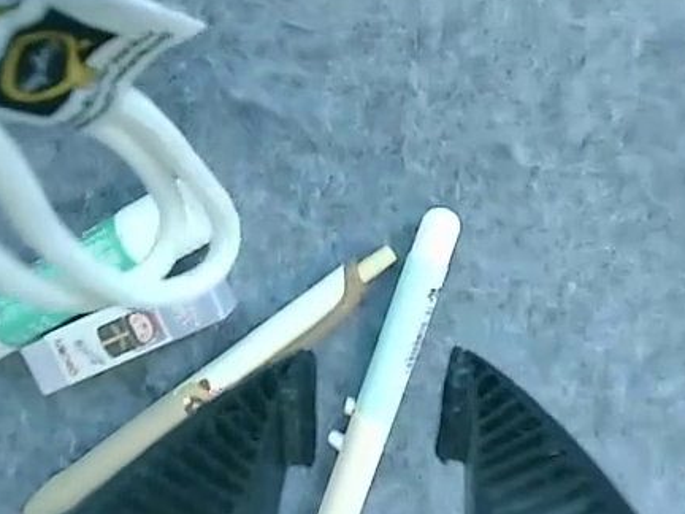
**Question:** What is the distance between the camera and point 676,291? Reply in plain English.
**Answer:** Point 676,291 sits 0.205 meters from the camera.

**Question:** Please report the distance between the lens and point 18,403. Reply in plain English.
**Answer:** The depth of point 18,403 is 0.231 meters.

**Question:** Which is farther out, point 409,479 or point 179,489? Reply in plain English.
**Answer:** Depth comparison of point 409,479 and point 179,489: the farther is point 409,479.

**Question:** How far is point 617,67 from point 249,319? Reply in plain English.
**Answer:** In the real scene, point 617,67 and point 249,319 are separated by 0.129 meters, point to point.

